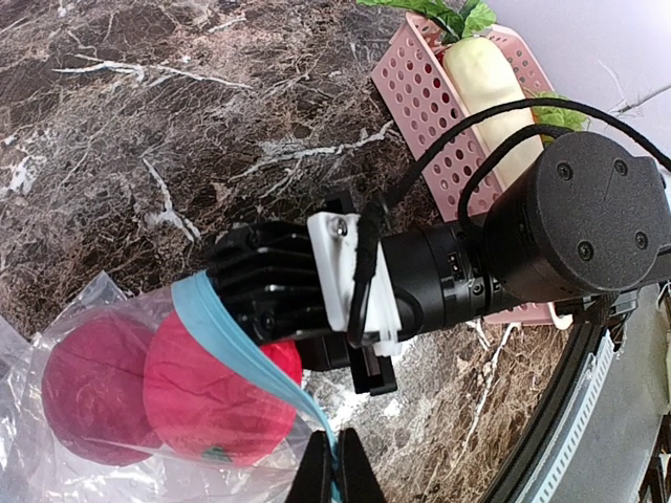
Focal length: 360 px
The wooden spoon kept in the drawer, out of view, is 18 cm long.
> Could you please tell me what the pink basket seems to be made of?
Pink plastic
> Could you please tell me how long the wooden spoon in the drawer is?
18 cm
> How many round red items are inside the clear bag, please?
There are two round red items in the clear bag.
> Distance of the long white radish at 493,89 from the lens (mm)?
Roughly 233 mm from the viewpoint.
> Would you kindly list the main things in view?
There is a black robot arm, a clear bag with a light blue strip holding red round items, and a basket with a long white vegetable on a marbled surface.
> How much is the distance from the pink basket at 414,94 to the long white radish at 493,89 (mm)?
Just about 73 mm.
